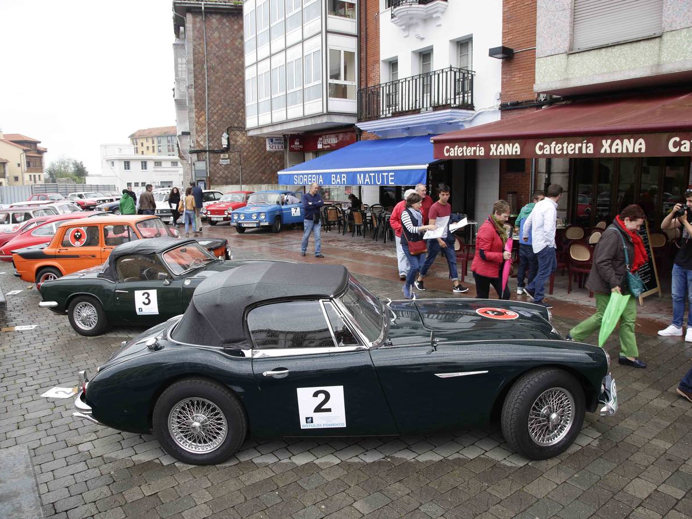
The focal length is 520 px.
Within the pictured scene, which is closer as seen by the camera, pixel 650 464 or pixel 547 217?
pixel 650 464

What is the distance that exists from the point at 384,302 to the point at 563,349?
6.15 feet

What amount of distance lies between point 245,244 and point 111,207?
47.6 feet

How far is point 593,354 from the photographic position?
3955 millimetres

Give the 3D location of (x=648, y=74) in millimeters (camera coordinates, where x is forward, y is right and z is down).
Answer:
(9375, 5437, -3323)

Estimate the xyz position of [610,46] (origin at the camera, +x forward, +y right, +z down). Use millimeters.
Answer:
(9953, 5057, -4067)

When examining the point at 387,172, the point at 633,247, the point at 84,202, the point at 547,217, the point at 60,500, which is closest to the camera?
the point at 60,500

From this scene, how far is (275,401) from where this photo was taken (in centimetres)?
387

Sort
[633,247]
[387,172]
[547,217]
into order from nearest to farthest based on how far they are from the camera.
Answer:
[633,247] < [547,217] < [387,172]

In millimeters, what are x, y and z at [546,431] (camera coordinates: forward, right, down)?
(3904, 1500, 1284)

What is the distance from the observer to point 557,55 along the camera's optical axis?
10.8 m

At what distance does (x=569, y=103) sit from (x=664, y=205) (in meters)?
2.98

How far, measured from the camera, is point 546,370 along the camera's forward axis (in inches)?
151

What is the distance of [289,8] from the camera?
22.1m

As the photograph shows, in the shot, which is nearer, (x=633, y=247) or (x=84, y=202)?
(x=633, y=247)

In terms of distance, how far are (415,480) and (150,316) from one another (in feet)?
15.6

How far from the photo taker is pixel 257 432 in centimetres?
397

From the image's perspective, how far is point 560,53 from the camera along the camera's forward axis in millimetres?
10758

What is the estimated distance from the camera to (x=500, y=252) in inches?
274

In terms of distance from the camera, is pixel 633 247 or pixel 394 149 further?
pixel 394 149

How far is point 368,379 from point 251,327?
98 centimetres

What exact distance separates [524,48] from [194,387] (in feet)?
41.9

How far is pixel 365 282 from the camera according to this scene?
10.2 meters
